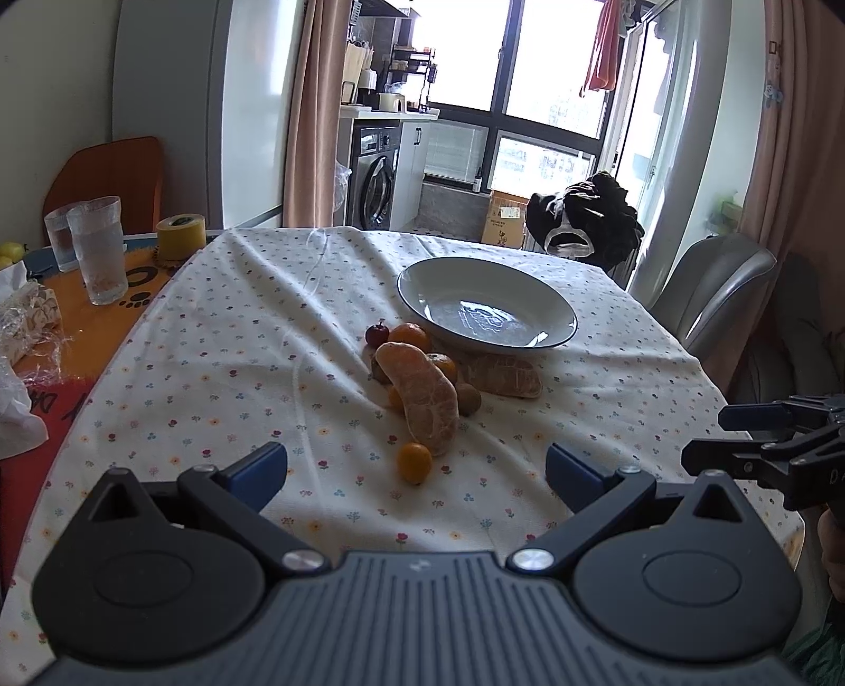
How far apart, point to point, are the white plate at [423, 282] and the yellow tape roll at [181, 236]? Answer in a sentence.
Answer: The 3D distance between the white plate and the yellow tape roll comes to 14.2 in.
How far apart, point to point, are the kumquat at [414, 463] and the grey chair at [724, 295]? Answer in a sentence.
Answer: The 3D distance between the kumquat and the grey chair comes to 40.6 in.
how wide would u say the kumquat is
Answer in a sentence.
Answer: A gripper closing on the kumquat needs an opening of about 1.0 in.
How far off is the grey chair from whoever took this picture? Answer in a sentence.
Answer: The scene depth at the grey chair is 32.2 in.
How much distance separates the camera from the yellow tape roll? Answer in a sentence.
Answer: Seen from the camera, the yellow tape roll lies at a depth of 18.9 in.
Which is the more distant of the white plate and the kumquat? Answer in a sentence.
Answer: Of the pair the white plate and the kumquat, the one farther out is the white plate.
